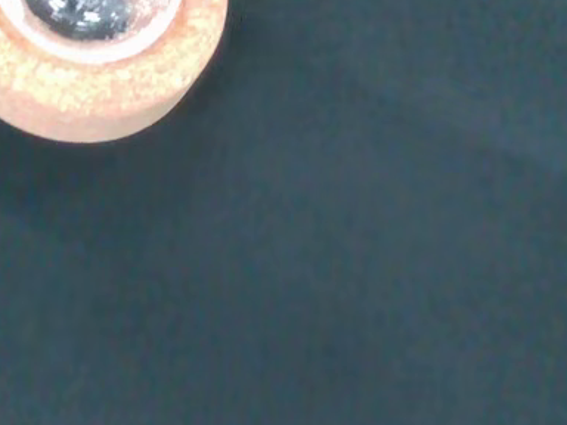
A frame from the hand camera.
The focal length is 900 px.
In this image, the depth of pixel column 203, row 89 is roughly 0.28 meters.
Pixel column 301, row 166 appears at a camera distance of 0.29 meters.
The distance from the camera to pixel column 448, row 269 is 0.30 meters.
